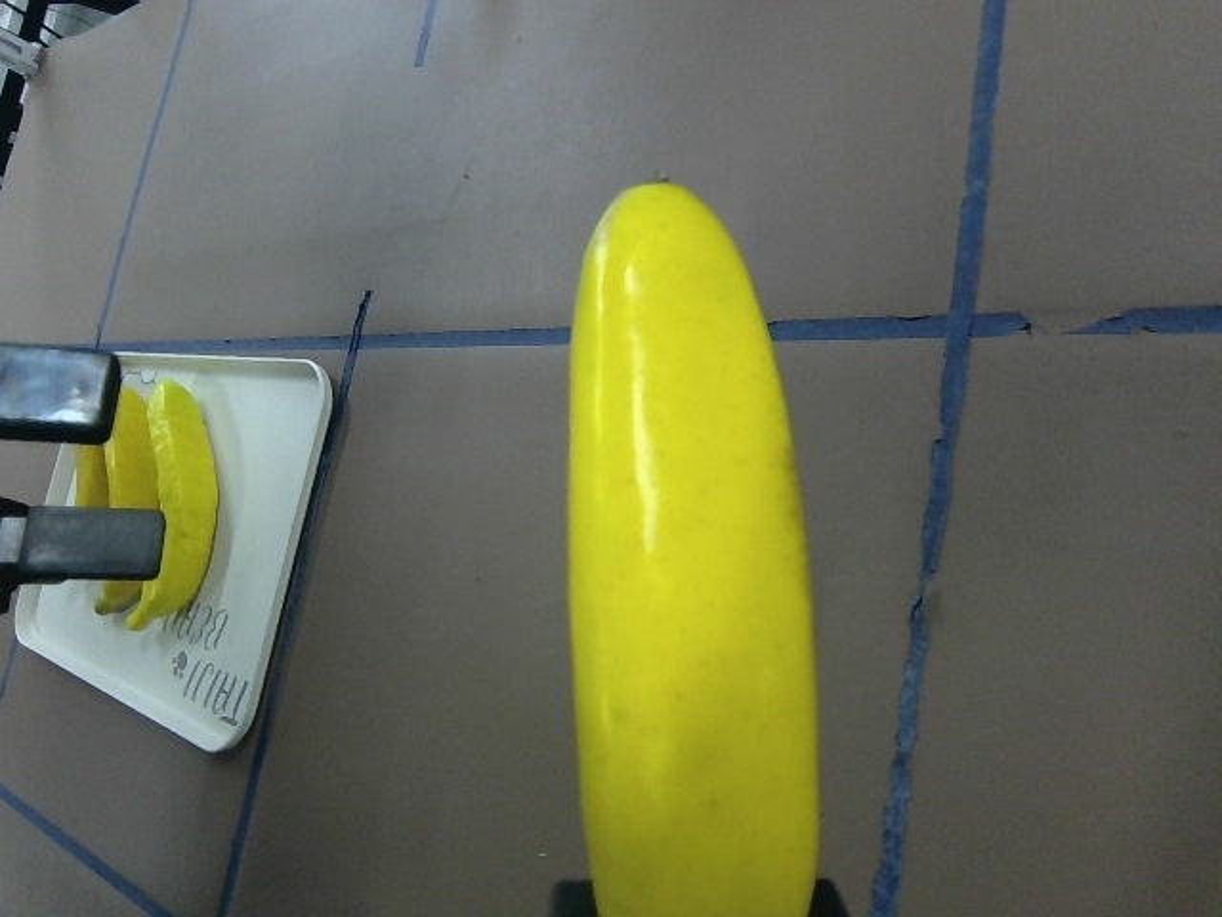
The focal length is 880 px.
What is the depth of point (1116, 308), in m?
0.33
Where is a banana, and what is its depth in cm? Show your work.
Location: (690, 583)
Edge pixels: (570, 556), (807, 547)
Span in the image = √((807 - 570)² + (556 - 547)²) = 237 px
Physical span ≈ 3.5 cm
Distance from the camera = focal length × physical span / span in the image = 880 × 3.5 / 237 = 13.0 cm
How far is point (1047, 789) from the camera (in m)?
0.31
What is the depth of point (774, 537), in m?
0.13
